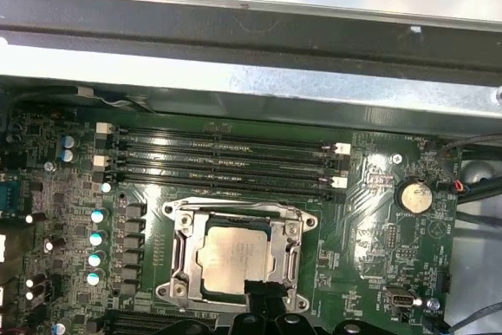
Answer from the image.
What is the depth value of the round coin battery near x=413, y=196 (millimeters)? Around 223 mm
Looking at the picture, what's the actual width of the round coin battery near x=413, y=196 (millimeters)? Around 24 mm
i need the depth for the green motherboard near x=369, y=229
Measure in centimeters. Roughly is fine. Around 23 cm
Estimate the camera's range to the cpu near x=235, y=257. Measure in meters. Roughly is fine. Around 0.22 m
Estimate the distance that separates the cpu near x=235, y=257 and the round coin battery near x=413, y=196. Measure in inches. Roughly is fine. Around 5 in
